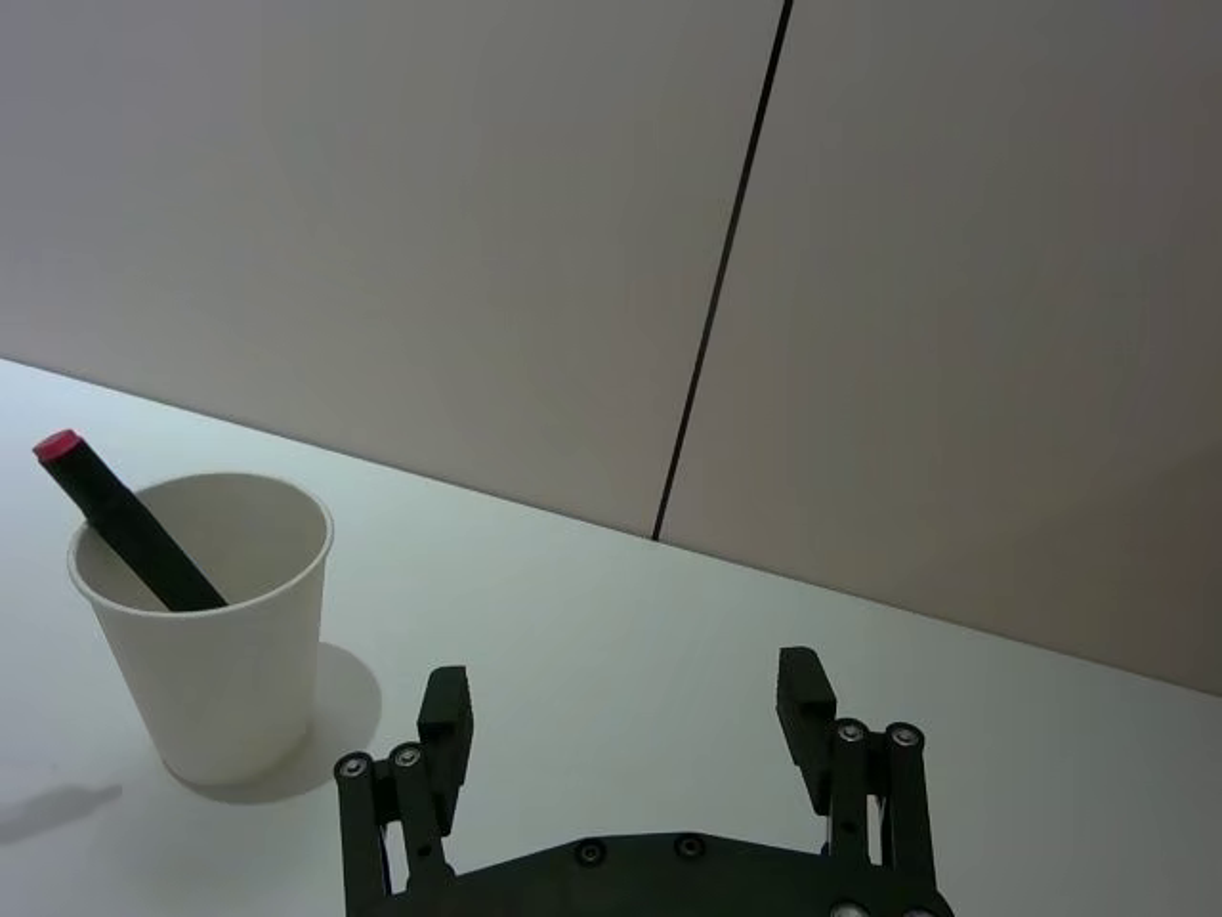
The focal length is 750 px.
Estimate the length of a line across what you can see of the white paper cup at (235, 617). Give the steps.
Actual span: about 12.6 cm
Edge pixels: (168, 482), (298, 741)
Apparent span = sqrt((298 - 168)^2 + (741 - 482)^2) = 290 px
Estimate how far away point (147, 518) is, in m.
0.285
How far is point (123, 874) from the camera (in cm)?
28.6
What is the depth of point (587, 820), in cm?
33.7
